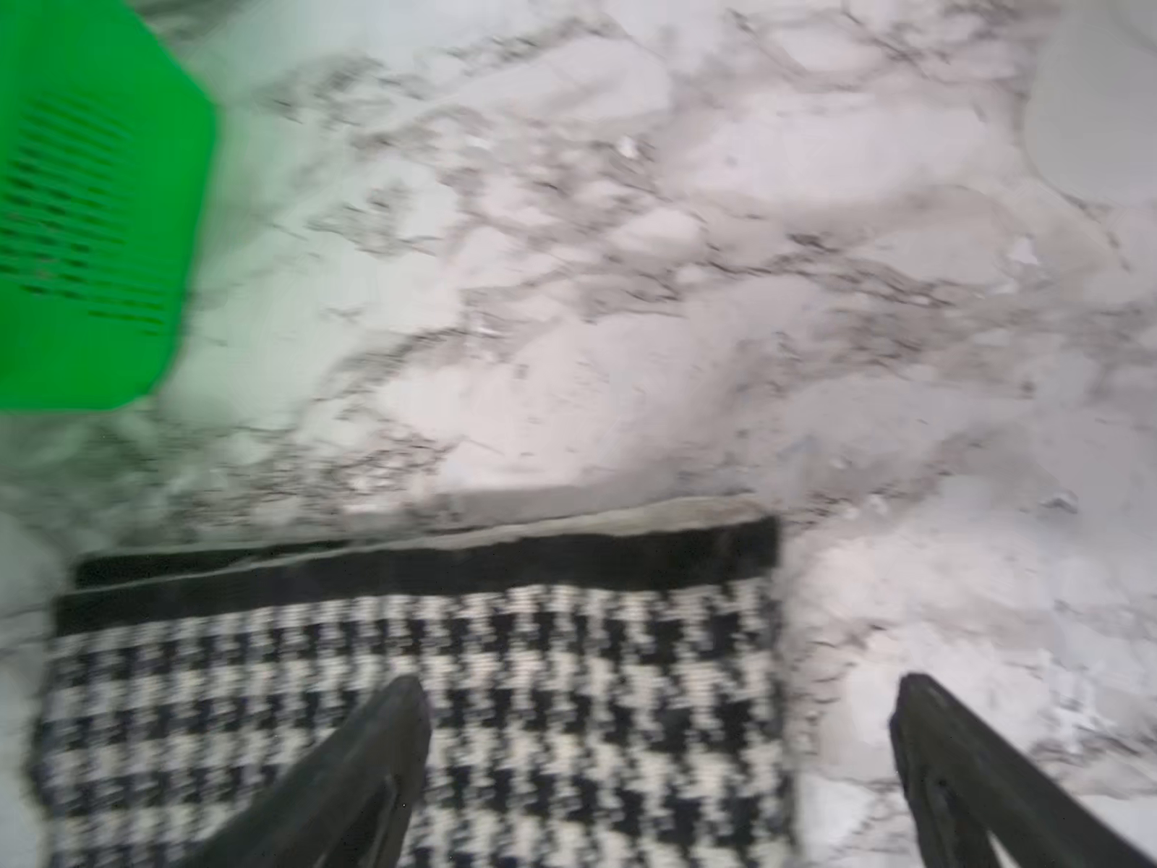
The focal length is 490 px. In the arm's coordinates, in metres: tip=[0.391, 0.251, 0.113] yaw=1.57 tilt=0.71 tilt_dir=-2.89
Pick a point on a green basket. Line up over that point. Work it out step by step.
Green basket: pixel (82, 121)
Spot straight below the gripper: (693, 641)
Error right in the picture ≈ -0.278 m
Error up in the picture ≈ 0.206 m
Picture right, in the arm's axes = (cos(yaw), sin(yaw)) = (cos(1.57), sin(1.57)) = (0.001, 1.000)
Picture up, in the arm's axes = (-sin(yaw), cos(yaw)) = (-1.000, 0.001)
Move = error right × picture right + error up × picture up = -0.278 × (0.001, 1.000) + 0.206 × (-1.000, 0.001) = (-0.206, -0.278) m
Goal = tip + move = (0.391, 0.251) + (-0.206, -0.278) = (0.185, -0.027) m
Distance to move = √((-0.206)² + (-0.278)²) = 0.346 m
Lined up already (within 0.02 m)? 0.346 ≥ 0.02, so no
